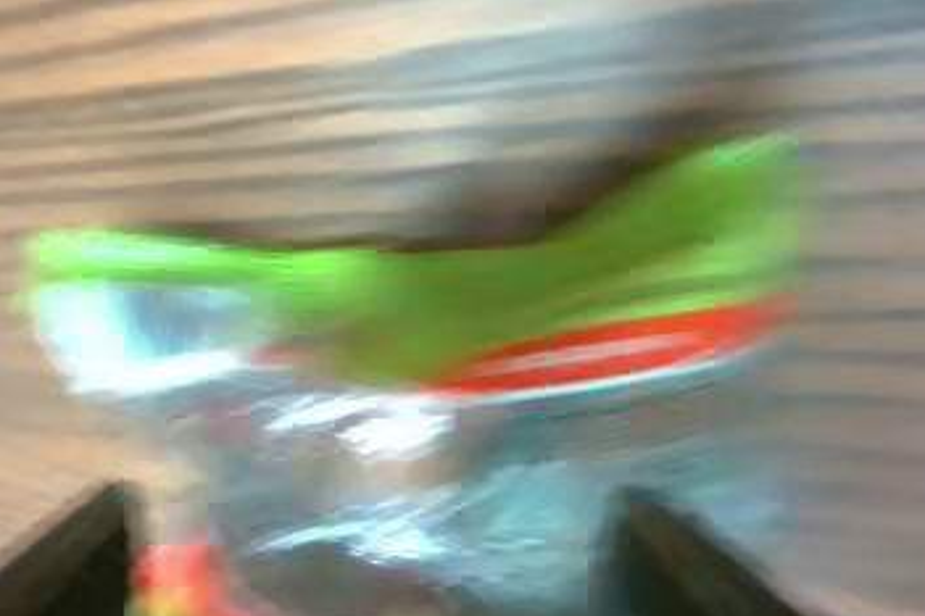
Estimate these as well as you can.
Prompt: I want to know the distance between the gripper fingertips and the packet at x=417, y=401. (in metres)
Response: Around 0.060 m, I'd say.

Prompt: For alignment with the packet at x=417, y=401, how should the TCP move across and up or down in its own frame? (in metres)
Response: Shift 0.008 m to the right and 0.023 m down.

